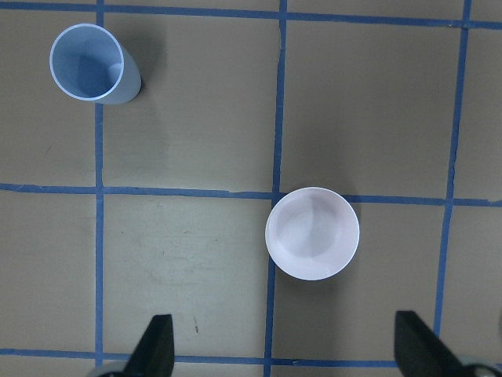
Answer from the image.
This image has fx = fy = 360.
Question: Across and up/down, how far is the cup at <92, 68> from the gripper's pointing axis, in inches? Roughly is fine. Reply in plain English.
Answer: To line the gripper up with the cup at <92, 68> in its own frame, it should move 9 inches left and 7 inches up.

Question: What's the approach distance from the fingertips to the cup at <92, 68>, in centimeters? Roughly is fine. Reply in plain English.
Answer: Counting only the direction the gripper points, the cup at <92, 68> is ahead of the jaw tips by 33 centimeters.

